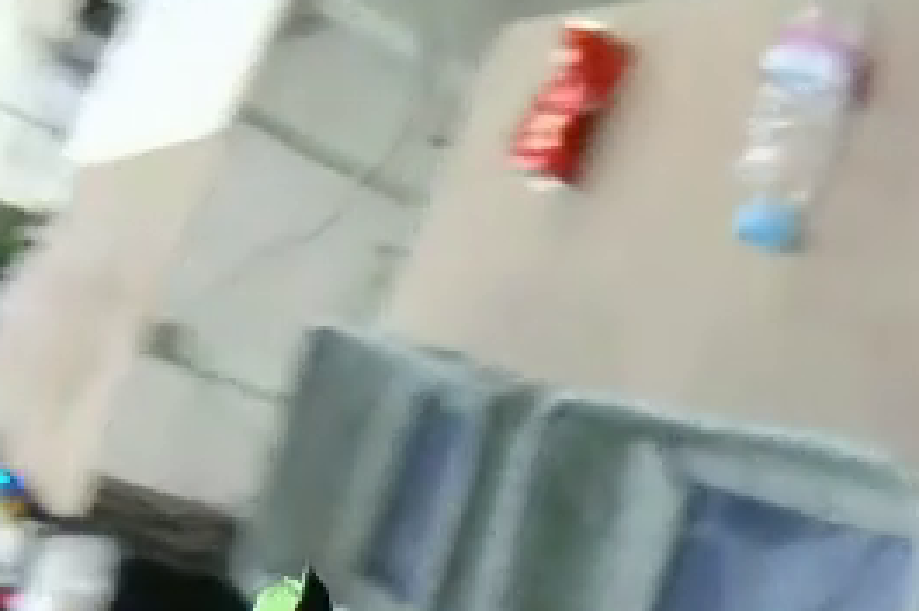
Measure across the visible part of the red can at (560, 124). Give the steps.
Physical span ~ 13.3 cm
Edge pixels: (534, 183), (605, 28)
Span in the image = sqrt((605 - 534)**2 + (183 - 28)**2) = 170 px
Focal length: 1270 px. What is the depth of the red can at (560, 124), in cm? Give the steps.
Distance = focal length * physical span / span in the image = 1270 * 13.3 / 170 = 99.4 cm
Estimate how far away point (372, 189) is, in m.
3.05
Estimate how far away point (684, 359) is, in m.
0.79
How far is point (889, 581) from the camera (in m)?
0.59
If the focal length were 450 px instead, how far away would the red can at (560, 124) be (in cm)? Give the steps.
Distance = focal length * physical span / span in the image = 450 * 13.3 / 170 = 35.2 cm
